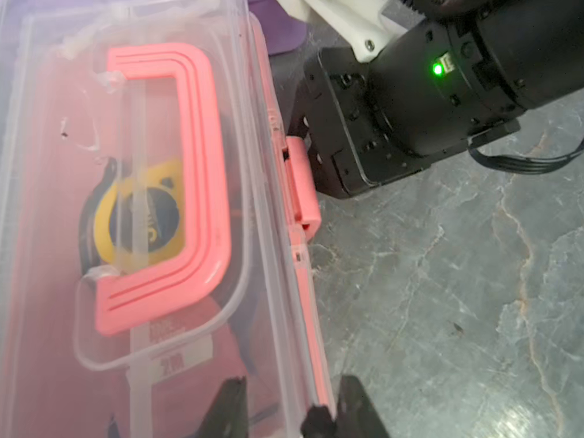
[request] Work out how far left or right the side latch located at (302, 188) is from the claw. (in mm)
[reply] 11 mm to the right
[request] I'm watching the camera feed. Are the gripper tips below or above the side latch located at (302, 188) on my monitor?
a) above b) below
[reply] b)
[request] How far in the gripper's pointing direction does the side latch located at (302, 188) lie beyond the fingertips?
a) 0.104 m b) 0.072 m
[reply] a)
